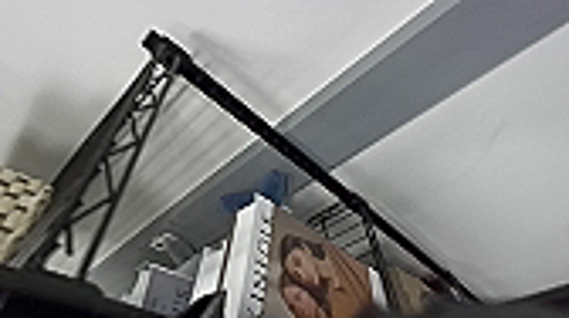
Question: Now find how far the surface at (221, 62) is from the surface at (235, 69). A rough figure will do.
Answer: Around 21 millimetres

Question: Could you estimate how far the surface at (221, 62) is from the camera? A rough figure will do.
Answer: Around 428 millimetres

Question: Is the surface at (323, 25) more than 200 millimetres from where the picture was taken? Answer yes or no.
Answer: Yes

